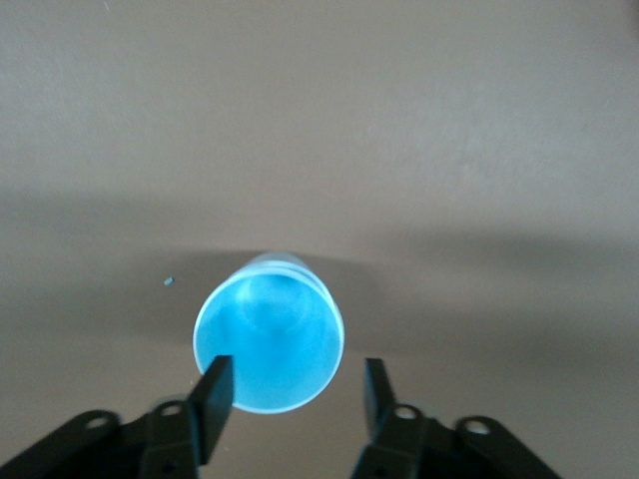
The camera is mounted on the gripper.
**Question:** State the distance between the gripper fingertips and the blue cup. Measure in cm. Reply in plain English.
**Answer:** The gap from the gripper tips to the blue cup is around 13.9 cm.

